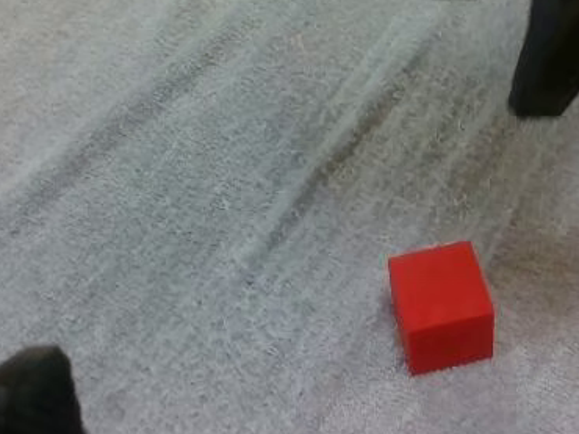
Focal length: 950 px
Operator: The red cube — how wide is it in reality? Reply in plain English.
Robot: Around 39mm, I'd say.
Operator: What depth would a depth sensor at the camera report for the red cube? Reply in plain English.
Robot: About 395mm.
